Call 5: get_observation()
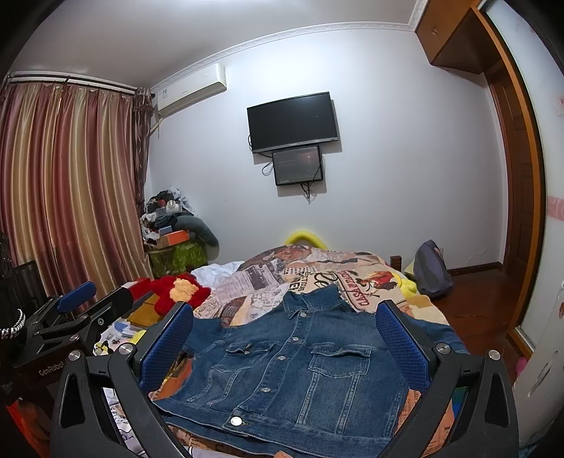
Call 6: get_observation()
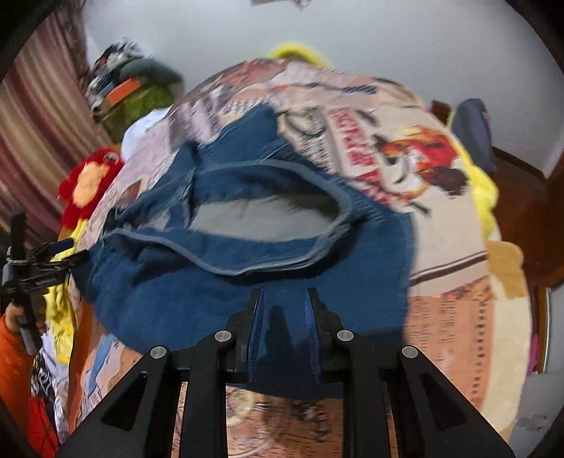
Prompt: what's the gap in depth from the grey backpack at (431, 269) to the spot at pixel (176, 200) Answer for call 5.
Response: 0.58 metres

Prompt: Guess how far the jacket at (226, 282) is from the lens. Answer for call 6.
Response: 0.18 metres

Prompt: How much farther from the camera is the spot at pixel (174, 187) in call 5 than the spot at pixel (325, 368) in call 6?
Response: 2.06 metres

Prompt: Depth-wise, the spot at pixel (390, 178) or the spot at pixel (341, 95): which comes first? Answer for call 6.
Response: The spot at pixel (390, 178)

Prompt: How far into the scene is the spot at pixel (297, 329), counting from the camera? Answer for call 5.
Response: 0.56 metres

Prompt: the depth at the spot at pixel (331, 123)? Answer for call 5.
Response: 1.55 metres

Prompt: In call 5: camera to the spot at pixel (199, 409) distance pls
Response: 0.27 metres

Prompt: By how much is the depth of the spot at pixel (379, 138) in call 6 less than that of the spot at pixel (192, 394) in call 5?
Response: 0.06 metres

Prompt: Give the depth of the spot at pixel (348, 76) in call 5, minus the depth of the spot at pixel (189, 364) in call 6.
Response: 1.38 metres

